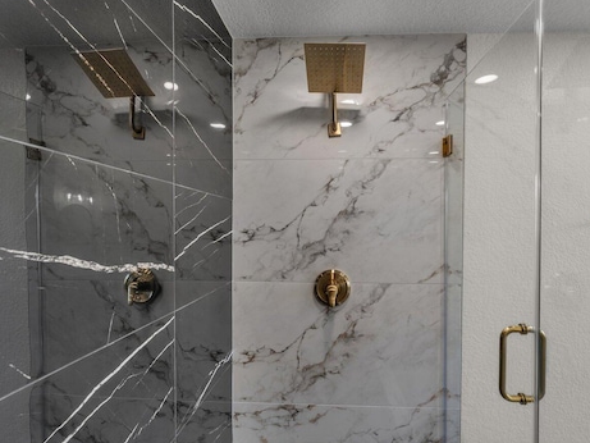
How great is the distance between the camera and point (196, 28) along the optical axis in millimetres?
1138

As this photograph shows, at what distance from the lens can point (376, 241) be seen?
1.39 metres

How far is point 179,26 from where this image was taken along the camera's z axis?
1.02m

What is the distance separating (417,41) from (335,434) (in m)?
1.61

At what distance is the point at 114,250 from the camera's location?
71 cm

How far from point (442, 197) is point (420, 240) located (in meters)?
0.19

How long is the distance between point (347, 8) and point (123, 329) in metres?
1.24

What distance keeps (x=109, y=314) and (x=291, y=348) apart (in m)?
0.89

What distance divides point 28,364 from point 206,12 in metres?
1.15

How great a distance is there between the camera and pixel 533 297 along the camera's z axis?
862 mm

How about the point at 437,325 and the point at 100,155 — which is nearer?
the point at 100,155

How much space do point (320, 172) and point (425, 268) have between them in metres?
0.57

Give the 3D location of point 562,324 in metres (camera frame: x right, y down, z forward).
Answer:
(0.62, 0.24, 0.76)

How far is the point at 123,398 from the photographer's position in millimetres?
737

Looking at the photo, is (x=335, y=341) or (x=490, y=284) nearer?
(x=490, y=284)

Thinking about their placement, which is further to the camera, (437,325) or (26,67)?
(437,325)

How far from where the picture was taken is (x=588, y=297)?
2.33 feet

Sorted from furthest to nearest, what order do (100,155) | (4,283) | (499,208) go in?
(499,208)
(100,155)
(4,283)

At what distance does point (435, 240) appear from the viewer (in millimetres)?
1360

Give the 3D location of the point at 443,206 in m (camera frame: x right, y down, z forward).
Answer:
(0.59, -0.06, 1.36)

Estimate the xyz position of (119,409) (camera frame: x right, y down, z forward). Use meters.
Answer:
(-0.35, 0.38, 0.72)

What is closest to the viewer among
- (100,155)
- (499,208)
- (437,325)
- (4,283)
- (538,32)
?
(4,283)

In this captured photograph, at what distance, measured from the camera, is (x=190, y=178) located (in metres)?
1.08
